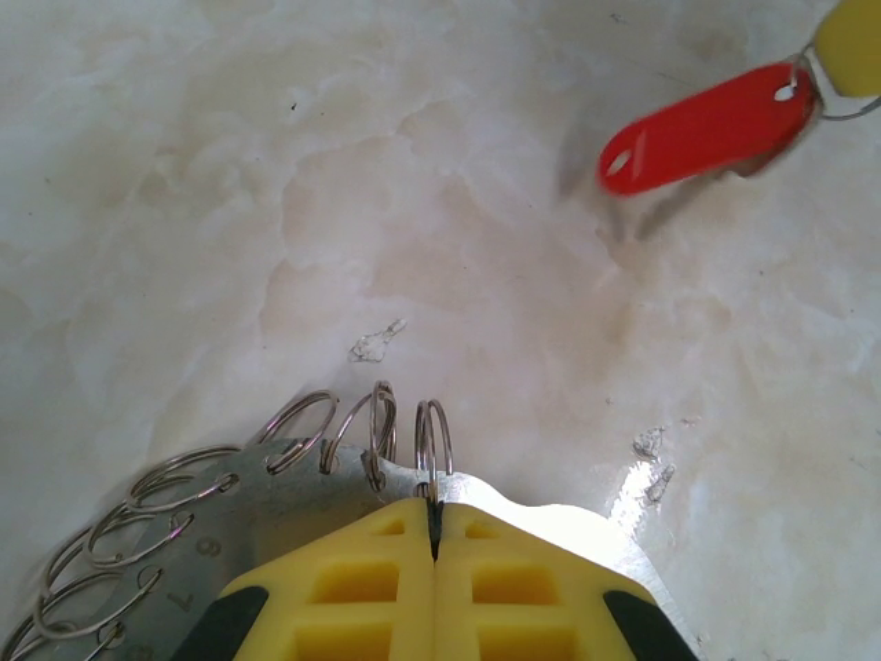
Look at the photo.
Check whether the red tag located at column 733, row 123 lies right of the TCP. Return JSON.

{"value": true}

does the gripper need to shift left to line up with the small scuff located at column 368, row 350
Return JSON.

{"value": true}

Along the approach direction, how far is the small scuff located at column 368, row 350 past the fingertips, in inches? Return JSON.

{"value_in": 1.8}

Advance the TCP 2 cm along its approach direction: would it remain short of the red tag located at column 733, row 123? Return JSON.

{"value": true}

